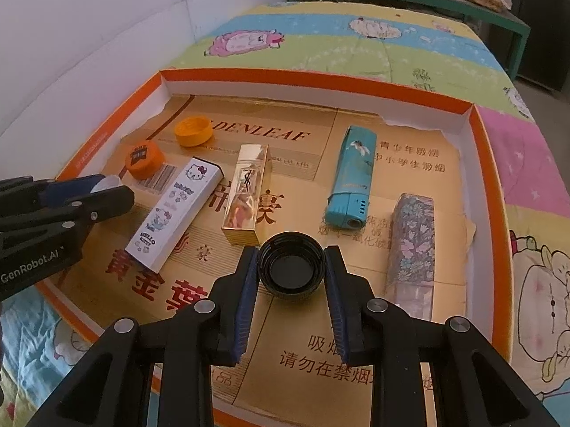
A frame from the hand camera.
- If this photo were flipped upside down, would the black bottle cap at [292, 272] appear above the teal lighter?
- yes
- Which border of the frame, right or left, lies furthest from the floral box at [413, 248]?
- left
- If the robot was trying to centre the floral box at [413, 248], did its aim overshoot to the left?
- yes
